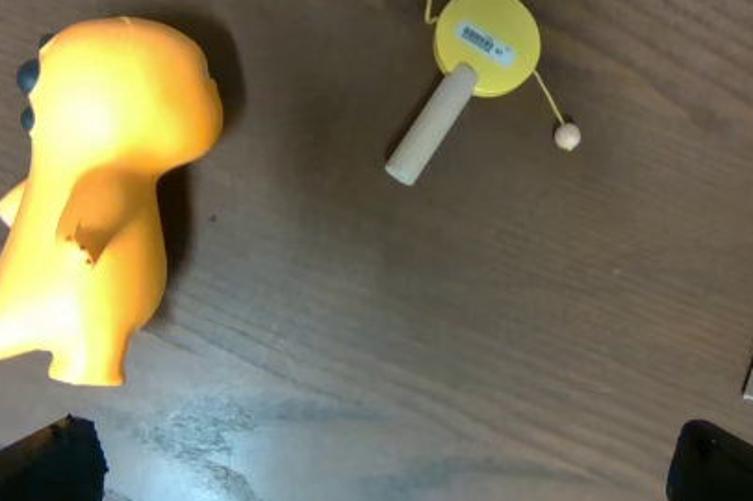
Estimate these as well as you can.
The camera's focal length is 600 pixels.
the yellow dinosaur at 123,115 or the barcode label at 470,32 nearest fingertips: The yellow dinosaur.
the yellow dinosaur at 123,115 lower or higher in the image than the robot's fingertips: Higher.
